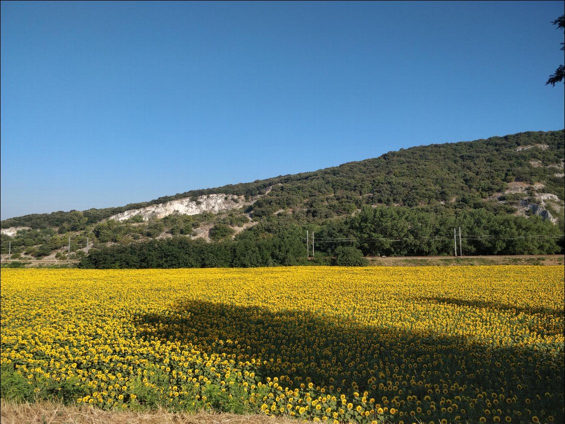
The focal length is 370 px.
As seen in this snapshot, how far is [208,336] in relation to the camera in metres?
8.89

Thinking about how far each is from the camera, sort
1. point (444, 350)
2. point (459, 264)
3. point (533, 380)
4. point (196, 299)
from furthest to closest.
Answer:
1. point (459, 264)
2. point (196, 299)
3. point (444, 350)
4. point (533, 380)

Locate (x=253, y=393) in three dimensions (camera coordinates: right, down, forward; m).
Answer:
(-0.43, 2.68, 5.48)

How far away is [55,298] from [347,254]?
29.8 m

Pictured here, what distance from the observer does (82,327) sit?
8.76 meters

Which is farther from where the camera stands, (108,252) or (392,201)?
(392,201)

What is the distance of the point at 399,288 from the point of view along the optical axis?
1867cm

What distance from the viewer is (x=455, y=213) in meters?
60.6

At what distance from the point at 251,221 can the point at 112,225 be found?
1579 inches

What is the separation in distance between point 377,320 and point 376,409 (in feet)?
18.7

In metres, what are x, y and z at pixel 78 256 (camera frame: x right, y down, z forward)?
(-12.58, 2.72, 22.91)

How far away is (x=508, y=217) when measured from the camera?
48.1 m

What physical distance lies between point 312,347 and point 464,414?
3576mm

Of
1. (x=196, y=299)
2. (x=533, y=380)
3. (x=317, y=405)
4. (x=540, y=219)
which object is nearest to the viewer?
(x=317, y=405)

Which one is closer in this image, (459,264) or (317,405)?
(317,405)

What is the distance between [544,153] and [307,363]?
9209cm

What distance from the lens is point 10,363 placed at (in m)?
5.29

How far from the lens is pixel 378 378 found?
250 inches

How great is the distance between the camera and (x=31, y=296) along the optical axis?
11.8 meters

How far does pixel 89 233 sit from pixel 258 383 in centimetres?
2189

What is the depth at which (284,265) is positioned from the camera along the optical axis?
3844 cm

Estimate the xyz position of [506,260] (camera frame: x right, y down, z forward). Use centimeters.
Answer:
(2395, 514, 3972)

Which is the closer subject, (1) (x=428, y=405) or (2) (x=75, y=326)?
(1) (x=428, y=405)
